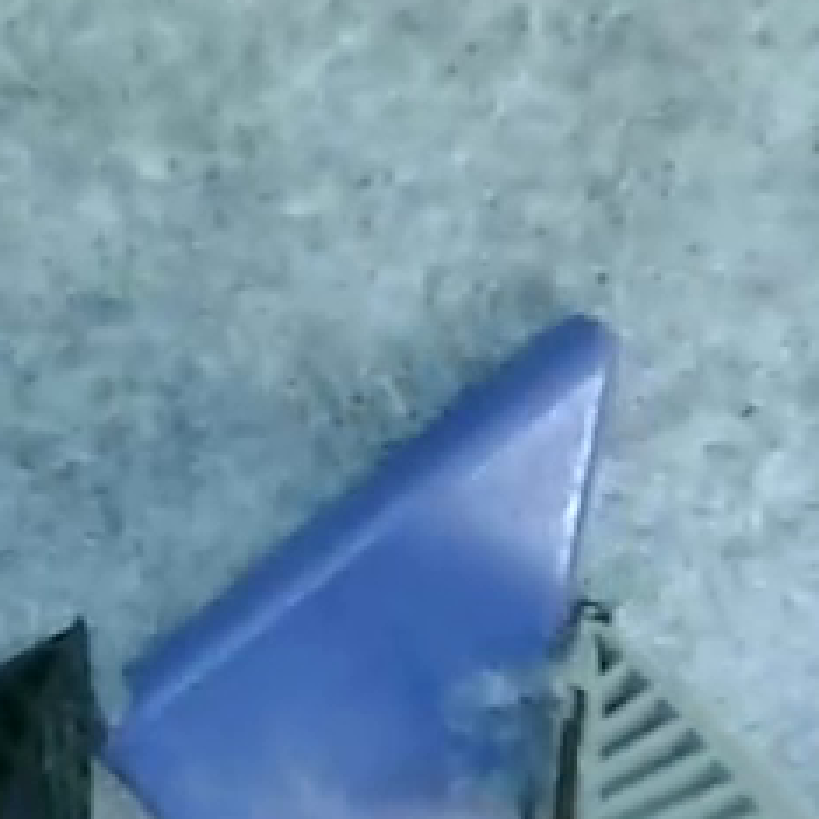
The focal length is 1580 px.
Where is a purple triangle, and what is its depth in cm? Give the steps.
Position in the image: (327, 733)
Edges: (157, 647), (528, 718)
Apparent size = sqrt((528 - 157)**2 + (718 - 647)**2) = 378 px
True size ~ 2.8 cm
Distance = focal length * true size / apparent size = 1580 * 2.8 / 378 = 11.7 cm
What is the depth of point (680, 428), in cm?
11.6
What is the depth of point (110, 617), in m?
0.12
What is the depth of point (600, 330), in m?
0.11
